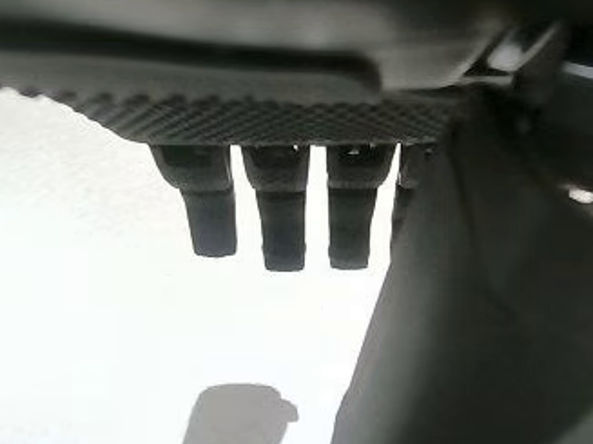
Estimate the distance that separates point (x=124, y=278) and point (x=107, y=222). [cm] ~7.1 centimeters
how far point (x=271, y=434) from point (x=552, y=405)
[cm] Somewhere around 58.4 centimeters.
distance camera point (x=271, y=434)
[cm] That's 60.1 centimeters.
